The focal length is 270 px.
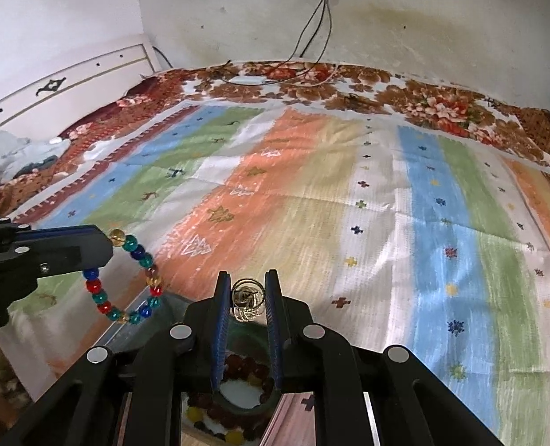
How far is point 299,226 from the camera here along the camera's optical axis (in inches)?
14.49

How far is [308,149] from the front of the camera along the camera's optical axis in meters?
0.546

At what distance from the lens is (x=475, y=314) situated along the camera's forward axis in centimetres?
24.2

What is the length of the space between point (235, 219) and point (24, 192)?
532mm

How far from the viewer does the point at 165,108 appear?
2.673 ft

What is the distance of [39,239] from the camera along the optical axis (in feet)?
0.287

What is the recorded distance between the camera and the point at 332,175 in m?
0.462

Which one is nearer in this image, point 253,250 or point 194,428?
point 194,428

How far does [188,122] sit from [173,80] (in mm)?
476

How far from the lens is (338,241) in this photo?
34.3 cm

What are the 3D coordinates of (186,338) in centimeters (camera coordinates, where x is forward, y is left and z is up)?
(7.3, 2.6, -3.5)

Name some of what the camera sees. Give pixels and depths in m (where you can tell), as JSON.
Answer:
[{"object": "green bangle", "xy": [248, 413]}, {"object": "white headboard", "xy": [30, 102], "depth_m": 0.607}]

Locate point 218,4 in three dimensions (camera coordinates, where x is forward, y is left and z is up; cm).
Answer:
(88.7, 22.1, 95.1)

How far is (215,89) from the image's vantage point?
92.3 centimetres

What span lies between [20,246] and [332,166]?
0.478 metres

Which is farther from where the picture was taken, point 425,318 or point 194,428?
point 425,318

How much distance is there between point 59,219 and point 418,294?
0.565 meters
